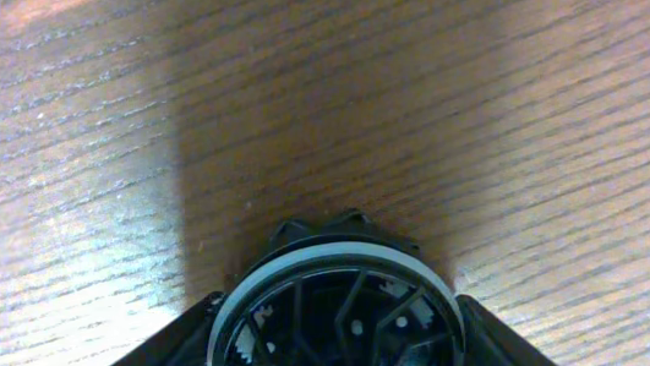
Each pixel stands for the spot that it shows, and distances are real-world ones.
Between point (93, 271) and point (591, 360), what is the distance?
136 mm

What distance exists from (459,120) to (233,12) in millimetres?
54

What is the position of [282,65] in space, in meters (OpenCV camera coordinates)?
(-0.009, -0.025, 0.084)

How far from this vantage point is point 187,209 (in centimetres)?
9.4

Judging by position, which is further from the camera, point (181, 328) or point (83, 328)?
point (83, 328)

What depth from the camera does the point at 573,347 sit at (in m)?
0.11

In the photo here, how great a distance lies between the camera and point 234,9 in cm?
8.1

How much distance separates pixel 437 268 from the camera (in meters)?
0.10

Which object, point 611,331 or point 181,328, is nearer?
point 181,328

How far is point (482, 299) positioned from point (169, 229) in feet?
0.27

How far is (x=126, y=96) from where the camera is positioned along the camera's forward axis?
3.37 inches

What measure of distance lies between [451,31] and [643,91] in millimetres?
48

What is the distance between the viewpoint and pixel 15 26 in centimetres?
8.1

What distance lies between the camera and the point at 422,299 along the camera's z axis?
0.08 m

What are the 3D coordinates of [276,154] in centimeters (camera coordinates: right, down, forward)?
(-1.1, -0.6, 9.0)

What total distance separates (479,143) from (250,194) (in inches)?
2.14

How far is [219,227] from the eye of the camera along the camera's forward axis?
0.10 meters

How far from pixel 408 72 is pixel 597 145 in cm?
4.9

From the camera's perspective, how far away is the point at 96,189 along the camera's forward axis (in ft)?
0.30

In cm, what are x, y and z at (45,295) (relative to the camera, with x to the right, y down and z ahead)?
(-6.9, 2.8, 9.9)
